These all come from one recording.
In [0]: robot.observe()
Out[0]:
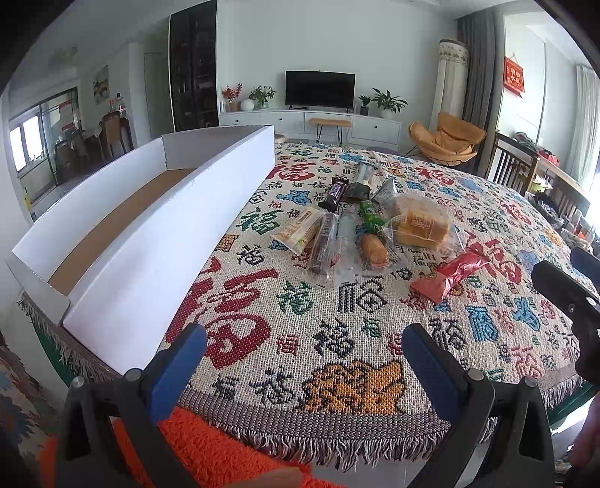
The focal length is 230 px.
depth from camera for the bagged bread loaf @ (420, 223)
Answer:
around 25.5 cm
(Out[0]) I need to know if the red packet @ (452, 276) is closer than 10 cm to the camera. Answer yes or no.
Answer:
no
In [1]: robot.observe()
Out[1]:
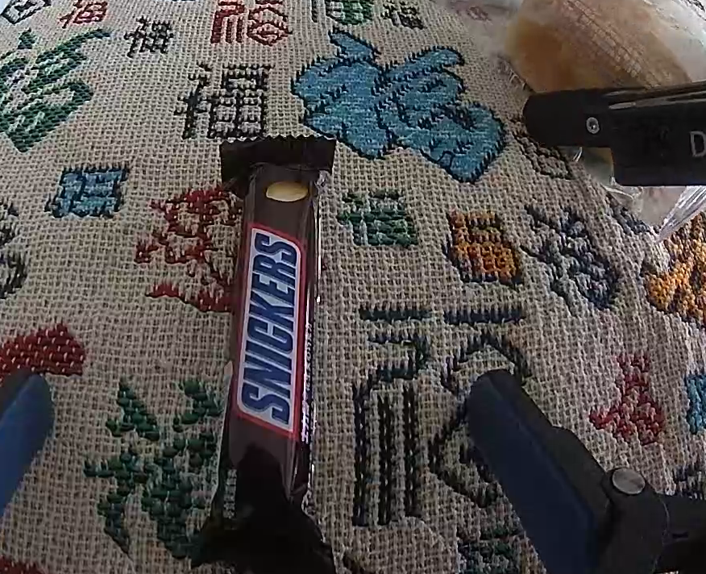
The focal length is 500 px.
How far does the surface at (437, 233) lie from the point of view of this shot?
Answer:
around 14.1 cm
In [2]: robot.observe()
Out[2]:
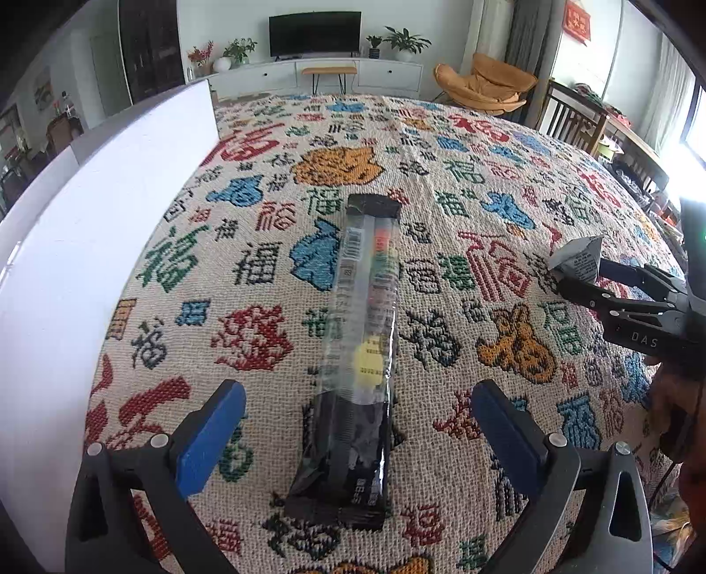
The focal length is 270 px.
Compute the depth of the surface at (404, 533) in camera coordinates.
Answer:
around 9.2 cm
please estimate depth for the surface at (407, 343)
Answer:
around 14.8 cm
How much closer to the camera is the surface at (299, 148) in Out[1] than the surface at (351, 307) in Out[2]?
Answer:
2.2 cm
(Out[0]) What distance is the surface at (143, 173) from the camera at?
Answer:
around 42.1 cm
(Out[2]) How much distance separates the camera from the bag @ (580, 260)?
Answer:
around 15.8 cm
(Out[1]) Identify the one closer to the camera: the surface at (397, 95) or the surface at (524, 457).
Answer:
the surface at (524, 457)
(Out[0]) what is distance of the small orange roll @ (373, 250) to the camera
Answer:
around 25.2 cm
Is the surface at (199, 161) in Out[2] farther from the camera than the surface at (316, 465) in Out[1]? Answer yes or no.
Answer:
yes
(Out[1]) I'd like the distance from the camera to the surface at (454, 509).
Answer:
around 10.8 cm
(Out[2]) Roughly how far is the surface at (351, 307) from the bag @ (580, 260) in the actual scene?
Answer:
around 18.2 cm
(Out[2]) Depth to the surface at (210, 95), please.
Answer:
around 23.1 cm
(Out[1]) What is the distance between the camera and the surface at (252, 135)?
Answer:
around 14.8 cm
